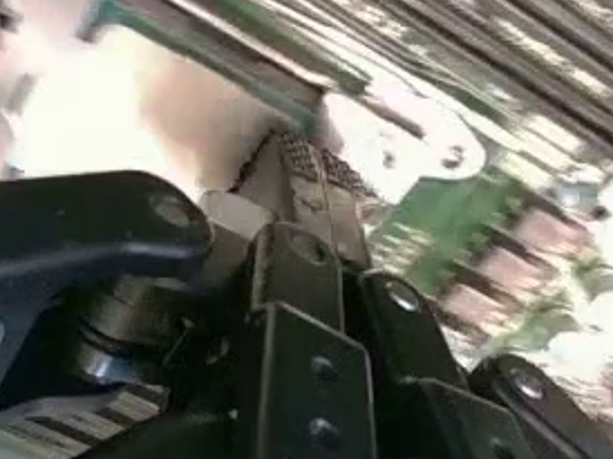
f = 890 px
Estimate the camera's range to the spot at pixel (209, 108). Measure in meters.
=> It's roughly 0.152 meters from the lens.
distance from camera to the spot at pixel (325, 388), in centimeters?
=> The depth is 9.0 centimeters.
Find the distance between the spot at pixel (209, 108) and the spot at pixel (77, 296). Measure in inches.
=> About 2.3 inches apart.
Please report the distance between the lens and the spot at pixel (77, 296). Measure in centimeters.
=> 10.3 centimeters or so.
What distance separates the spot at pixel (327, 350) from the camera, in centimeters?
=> The camera is 9.6 centimeters from the spot at pixel (327, 350).
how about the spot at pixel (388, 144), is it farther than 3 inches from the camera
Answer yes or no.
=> Yes
